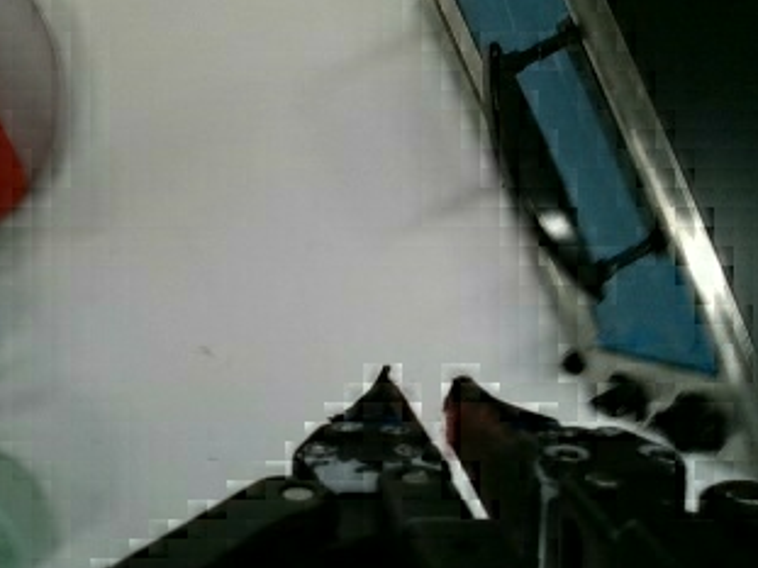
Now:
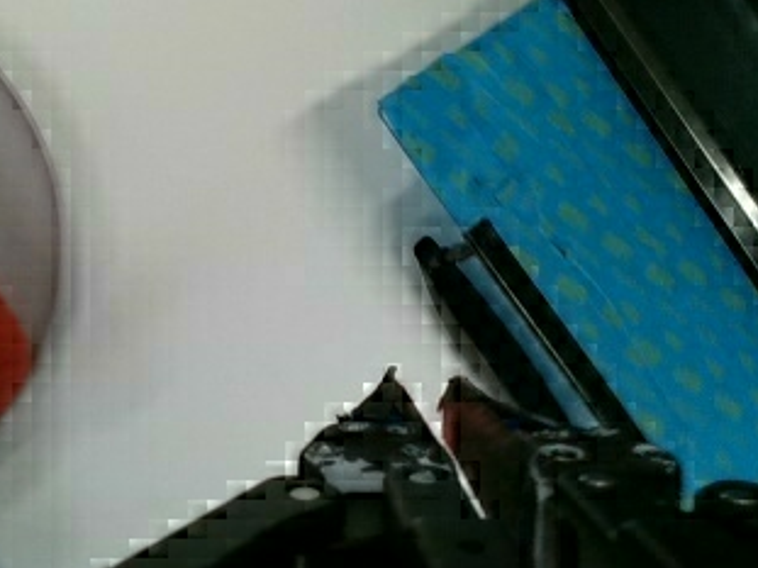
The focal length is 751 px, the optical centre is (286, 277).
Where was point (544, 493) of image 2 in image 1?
on the gripper
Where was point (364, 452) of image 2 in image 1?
on the gripper
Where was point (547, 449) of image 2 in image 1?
on the gripper
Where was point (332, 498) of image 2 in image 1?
on the gripper
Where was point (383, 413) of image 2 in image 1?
on the gripper
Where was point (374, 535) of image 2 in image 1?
on the gripper
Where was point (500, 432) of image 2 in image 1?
on the gripper
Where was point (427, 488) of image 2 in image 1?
on the gripper
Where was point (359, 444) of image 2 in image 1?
on the gripper
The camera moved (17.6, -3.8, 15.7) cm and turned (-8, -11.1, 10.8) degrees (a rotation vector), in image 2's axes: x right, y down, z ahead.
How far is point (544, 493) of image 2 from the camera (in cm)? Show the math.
Same point in image 1: it moves with the camera, so can't triangulate
Estimated depth: about 12.4 cm
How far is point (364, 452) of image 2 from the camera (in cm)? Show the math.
Same point in image 1: it moves with the camera, so can't triangulate
Estimated depth: about 12.2 cm
